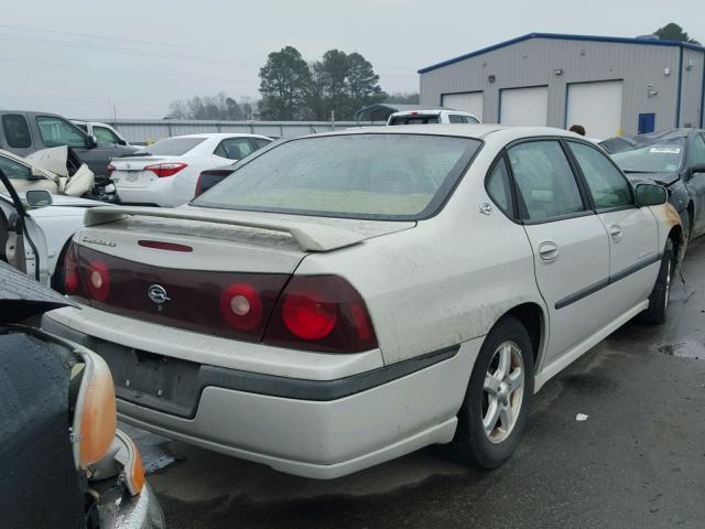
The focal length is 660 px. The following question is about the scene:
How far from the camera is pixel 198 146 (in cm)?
1064

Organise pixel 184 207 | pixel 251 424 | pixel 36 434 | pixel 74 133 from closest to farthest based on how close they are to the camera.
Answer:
pixel 36 434
pixel 251 424
pixel 184 207
pixel 74 133

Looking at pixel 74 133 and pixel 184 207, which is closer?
pixel 184 207

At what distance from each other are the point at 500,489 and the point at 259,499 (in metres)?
1.07

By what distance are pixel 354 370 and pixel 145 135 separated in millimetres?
25593

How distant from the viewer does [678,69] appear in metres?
23.5

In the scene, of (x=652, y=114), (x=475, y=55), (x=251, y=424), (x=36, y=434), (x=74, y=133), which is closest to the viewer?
(x=36, y=434)

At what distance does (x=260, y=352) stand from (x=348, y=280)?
40 centimetres

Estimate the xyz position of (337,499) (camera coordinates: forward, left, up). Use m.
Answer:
(2.86, 0.06, -1.03)

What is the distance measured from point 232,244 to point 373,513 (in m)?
1.28

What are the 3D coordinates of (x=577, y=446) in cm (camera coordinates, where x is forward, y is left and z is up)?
(329, -113, -92)

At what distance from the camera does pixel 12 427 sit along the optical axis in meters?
1.26

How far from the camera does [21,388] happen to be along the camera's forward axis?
52.4 inches

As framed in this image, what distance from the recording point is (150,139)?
2498 centimetres

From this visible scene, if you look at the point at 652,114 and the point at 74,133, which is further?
the point at 652,114

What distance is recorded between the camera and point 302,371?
2180 millimetres

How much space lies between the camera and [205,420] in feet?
7.66

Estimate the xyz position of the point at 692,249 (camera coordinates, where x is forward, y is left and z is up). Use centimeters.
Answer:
(844, -438, 19)

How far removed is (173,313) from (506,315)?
1.45 m

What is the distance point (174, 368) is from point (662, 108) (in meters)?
25.3

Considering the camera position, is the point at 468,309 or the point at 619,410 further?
the point at 619,410

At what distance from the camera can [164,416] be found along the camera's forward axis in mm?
2430

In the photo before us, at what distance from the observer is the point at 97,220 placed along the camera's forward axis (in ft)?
9.62
